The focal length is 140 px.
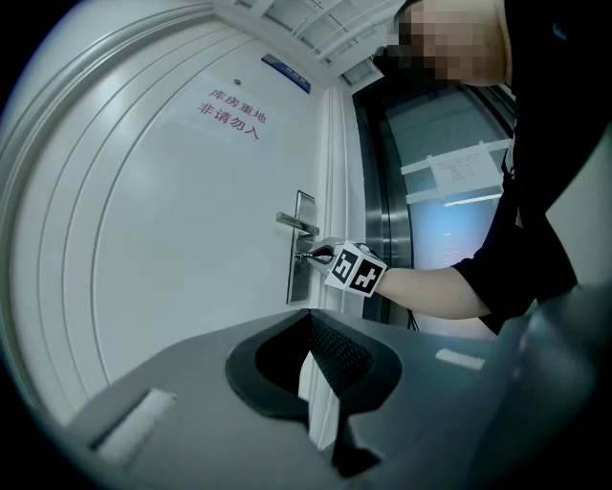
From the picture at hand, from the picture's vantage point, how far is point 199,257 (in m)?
0.246

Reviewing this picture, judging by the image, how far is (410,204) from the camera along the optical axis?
632mm

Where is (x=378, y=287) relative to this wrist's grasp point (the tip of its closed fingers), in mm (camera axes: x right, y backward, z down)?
(129, -149, 34)

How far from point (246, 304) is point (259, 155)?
0.385 metres

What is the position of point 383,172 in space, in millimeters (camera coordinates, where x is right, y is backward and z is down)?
(441, -730, -408)

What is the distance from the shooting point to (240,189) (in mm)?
312

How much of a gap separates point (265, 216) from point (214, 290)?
207 mm

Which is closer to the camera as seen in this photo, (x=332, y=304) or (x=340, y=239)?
(x=340, y=239)

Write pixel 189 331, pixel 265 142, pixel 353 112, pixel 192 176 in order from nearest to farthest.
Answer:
1. pixel 189 331
2. pixel 192 176
3. pixel 265 142
4. pixel 353 112

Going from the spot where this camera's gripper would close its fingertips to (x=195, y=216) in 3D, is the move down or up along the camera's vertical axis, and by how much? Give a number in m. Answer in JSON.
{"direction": "up", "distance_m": 0.106}

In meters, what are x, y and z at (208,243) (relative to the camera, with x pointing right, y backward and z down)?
(-0.202, -0.261, 0.001)

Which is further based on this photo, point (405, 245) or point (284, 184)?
point (405, 245)

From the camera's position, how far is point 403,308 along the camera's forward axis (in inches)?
21.85

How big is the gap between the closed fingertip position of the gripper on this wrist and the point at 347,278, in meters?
0.133

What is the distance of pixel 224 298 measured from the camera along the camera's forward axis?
0.883 feet

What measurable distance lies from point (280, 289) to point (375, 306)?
17.01 inches

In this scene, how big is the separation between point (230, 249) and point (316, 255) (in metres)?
0.208

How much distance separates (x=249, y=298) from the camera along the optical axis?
30.5 cm

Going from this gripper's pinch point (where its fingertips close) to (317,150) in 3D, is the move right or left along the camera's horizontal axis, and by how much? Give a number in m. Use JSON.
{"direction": "right", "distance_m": 0.032}

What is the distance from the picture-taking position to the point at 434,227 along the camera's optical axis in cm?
53.4

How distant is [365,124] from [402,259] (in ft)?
2.970

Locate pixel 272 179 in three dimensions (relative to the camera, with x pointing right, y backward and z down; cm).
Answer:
(-9.9, -37.2, -17.6)

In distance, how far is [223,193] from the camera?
11.23 inches

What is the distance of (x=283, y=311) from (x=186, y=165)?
0.417 meters

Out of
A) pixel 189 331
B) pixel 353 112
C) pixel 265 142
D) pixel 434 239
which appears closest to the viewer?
pixel 189 331

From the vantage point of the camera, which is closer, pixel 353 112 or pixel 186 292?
pixel 186 292

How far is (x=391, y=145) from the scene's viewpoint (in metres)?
0.746
